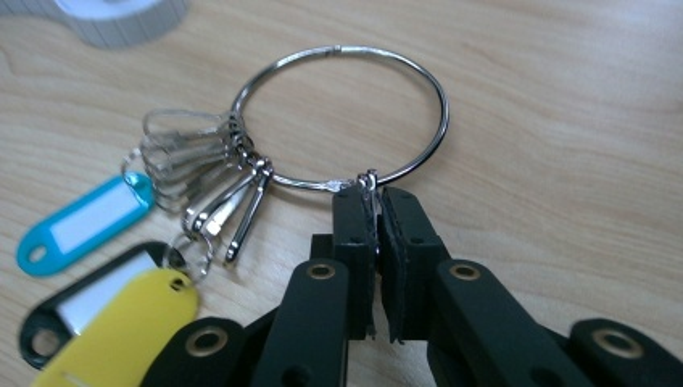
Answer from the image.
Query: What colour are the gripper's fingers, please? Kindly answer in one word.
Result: Black
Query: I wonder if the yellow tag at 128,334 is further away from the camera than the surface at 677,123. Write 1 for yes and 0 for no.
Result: 0
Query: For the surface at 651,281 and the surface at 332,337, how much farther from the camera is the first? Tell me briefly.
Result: Just about 2 in.
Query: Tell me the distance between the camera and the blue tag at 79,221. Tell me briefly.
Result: 5 in or so.
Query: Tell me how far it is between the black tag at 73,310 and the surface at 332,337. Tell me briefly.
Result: That's roughly 4 in.
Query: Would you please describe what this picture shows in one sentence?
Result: A black gripper is holding a clip on a large silver metal ring, which also carries several metal clips and blue, black and yellow tags, above a light wood-grain surface.
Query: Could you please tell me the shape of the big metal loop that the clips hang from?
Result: A round ring
